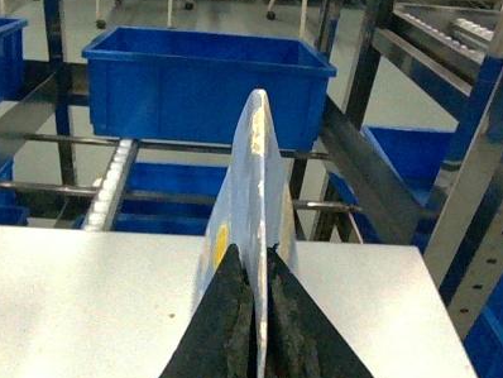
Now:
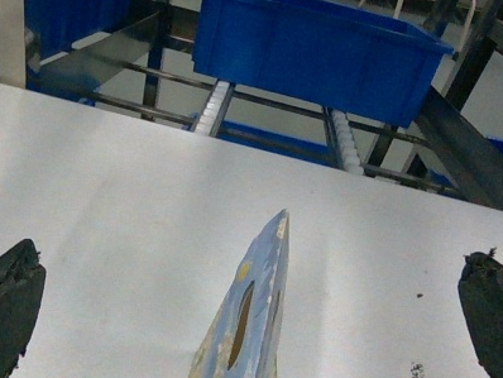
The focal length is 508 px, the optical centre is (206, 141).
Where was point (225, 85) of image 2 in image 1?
[127, 143]
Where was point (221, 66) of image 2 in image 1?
[120, 126]
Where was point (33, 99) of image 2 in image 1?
out of view
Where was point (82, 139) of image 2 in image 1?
out of view
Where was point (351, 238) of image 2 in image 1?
hidden
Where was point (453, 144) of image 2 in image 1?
[354, 163]
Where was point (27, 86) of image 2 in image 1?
out of view
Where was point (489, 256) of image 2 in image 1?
on the gripper
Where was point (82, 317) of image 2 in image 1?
out of view
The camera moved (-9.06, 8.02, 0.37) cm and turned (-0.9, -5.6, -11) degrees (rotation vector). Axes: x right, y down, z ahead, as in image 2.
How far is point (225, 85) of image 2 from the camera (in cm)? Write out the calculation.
Match in image 1: (127, 143)
Lens distortion: small
Corrected for the turn = (127, 143) rotated by (0.9, 5.6, 11) degrees = (179, 125)
Disparity in x = 179 - 225 = -46 px
Pixels from centre = 179 - 206 = -27 px
Depth = (focal length * move right - pixels from centre * move ahead) / disparity = (508 * (-9.06) - (-27) * 0.37) / (-46) = (-4602.48 - (-9.99)) / (-46) = -4592.49 / (-46) = 99.8 cm
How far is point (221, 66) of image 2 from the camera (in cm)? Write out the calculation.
Match in image 1: (120, 126)
Lens distortion: small
Corrected for the turn = (120, 126) rotated by (0.9, 5.6, 11) degrees = (175, 107)
Disparity in x = 175 - 221 = -46 px
Pixels from centre = 175 - 206 = -31 px
Depth = (focal length * move right - pixels from centre * move ahead) / disparity = (508 * (-9.06) - (-31) * 0.37) / (-46) = (-4602.48 - (-11.47)) / (-46) = -4591.01 / (-46) = 99.8 cm
